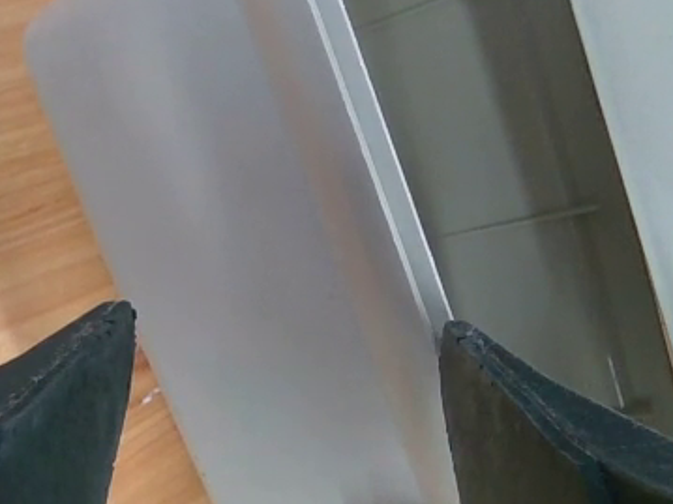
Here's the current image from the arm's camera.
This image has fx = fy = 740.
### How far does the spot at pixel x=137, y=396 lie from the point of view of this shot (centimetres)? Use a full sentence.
Seen from the camera, the spot at pixel x=137, y=396 lies at a depth of 29.6 centimetres.

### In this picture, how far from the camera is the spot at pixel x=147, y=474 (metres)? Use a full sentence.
In camera coordinates, the spot at pixel x=147, y=474 has a depth of 0.298 metres.

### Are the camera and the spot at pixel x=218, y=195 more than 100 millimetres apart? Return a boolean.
True

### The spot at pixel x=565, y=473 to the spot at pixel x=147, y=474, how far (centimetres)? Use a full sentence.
In the real scene, the spot at pixel x=565, y=473 and the spot at pixel x=147, y=474 are separated by 24.8 centimetres, point to point.

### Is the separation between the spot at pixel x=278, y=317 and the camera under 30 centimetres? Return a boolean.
True

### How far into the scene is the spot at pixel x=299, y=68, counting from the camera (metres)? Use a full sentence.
The camera sees the spot at pixel x=299, y=68 at a depth of 0.158 metres.

